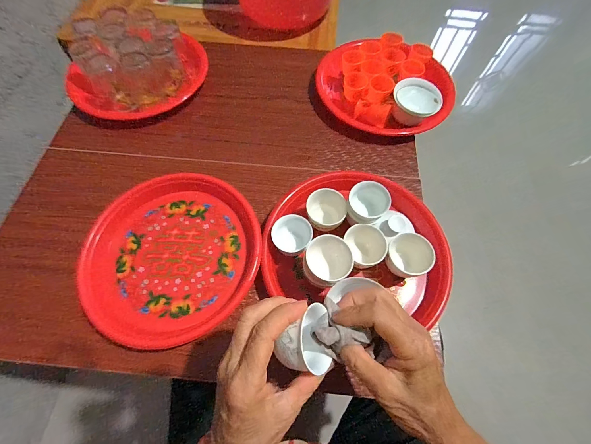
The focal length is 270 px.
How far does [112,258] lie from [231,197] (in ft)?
0.604

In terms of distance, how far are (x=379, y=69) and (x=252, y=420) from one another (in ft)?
1.735

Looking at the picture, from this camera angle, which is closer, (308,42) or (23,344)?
(23,344)

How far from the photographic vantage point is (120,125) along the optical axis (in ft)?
1.598

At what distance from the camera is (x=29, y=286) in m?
0.364

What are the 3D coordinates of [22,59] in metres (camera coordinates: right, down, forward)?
(-0.589, -0.350, 0.577)

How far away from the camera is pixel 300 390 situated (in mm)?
216

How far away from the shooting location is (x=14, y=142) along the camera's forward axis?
0.576m

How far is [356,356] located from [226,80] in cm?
55.5

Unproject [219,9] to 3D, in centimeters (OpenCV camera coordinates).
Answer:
(-20.3, -56.9, 71.8)

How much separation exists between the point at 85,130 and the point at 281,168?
35.9 cm

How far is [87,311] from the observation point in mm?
334

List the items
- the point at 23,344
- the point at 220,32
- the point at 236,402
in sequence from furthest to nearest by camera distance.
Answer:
the point at 220,32 > the point at 23,344 > the point at 236,402

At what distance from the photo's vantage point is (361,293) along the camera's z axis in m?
0.250

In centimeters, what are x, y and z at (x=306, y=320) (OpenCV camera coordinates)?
(1.0, 9.0, 24.7)

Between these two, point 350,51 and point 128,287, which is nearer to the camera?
point 128,287

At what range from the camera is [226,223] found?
1.318ft

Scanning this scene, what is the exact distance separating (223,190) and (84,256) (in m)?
0.202

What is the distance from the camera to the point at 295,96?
531mm

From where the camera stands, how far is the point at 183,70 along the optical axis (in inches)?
20.69

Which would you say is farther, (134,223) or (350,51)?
(350,51)

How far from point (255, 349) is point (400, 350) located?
0.354 ft

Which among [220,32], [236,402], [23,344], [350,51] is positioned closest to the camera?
[236,402]
